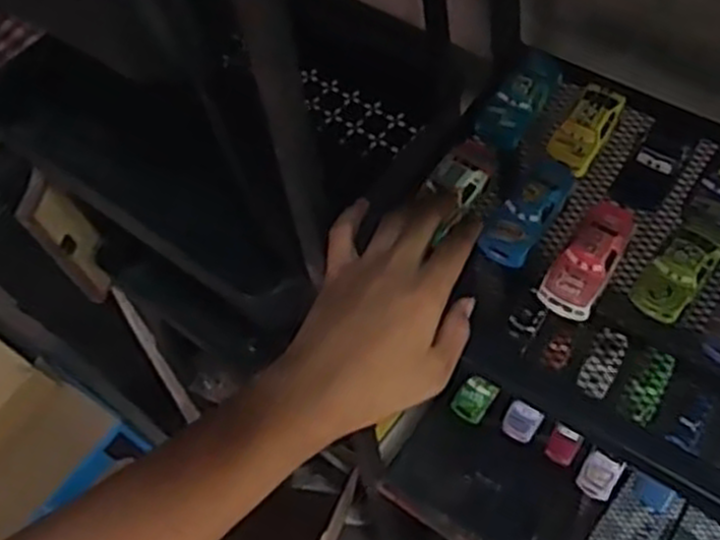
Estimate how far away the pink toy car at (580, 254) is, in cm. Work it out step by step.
Edges: (618, 204), (555, 314)
Physical size: about 8.1 cm
Apparent size = sqrt((618 - 555)^2 + (314 - 204)^2) = 127 px
Focal length: about 810 px
Distance from the camera = focal length * physical size / apparent size = 810 * 8.1 / 127 = 51.7 cm
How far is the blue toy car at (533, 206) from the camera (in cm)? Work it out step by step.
Edges: (559, 162), (492, 262)
Physical size: about 8.0 cm
Apparent size = sqrt((559 - 492)^2 + (262 - 162)^2) = 120 px
Distance from the camera = focal length * physical size / apparent size = 810 * 8.0 / 120 = 54.0 cm
